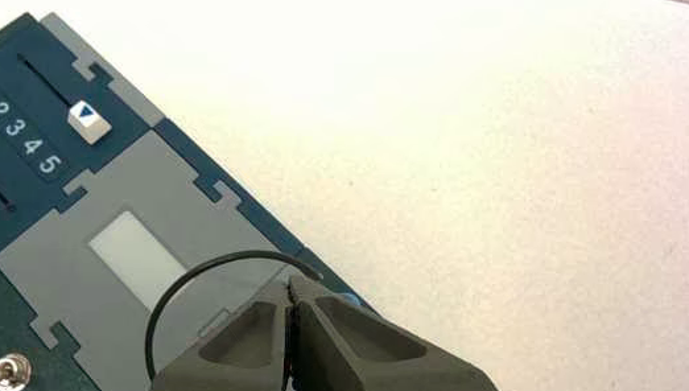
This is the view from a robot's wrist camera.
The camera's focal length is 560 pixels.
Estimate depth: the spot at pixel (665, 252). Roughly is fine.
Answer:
around 37 centimetres
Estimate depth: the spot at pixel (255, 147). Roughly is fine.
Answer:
around 37 centimetres
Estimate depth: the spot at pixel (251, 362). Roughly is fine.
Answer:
around 9 centimetres
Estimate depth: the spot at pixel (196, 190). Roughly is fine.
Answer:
around 27 centimetres
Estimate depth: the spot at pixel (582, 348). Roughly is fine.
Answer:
around 34 centimetres
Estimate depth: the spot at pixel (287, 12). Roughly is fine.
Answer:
around 42 centimetres
